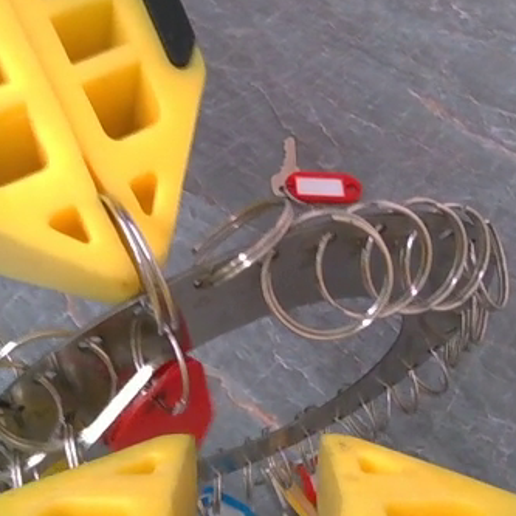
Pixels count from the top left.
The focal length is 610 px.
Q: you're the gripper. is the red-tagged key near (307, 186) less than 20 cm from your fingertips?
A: no
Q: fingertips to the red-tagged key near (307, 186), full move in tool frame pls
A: right 3.1 cm, then down 6.7 cm, then forward 28.8 cm
